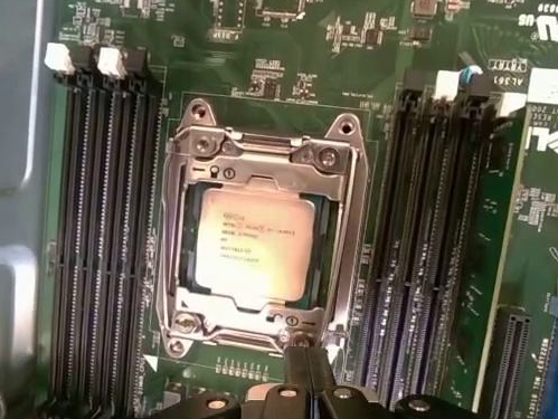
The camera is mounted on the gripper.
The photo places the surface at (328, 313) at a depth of 164 mm.
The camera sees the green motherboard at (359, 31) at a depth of 160 mm.
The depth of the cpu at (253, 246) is 162 mm.
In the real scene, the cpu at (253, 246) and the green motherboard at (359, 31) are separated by 86 mm, point to point.
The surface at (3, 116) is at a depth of 157 mm.
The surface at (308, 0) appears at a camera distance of 162 mm.
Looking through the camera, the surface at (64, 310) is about 180 mm away.
